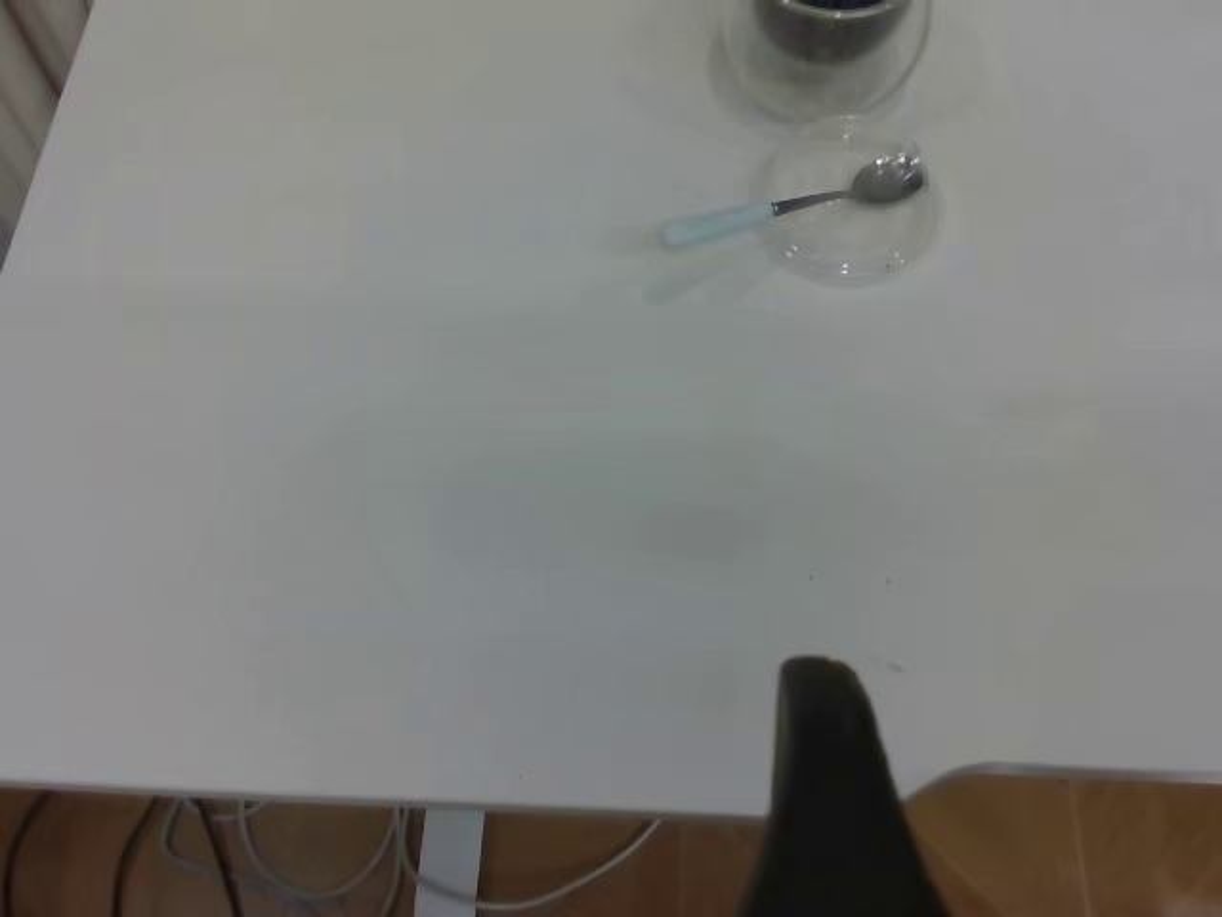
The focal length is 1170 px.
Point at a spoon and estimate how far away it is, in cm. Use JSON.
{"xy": [884, 182], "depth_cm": 56.9}
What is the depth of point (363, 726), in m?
0.466
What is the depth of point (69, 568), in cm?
49.6
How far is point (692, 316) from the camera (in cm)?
54.3
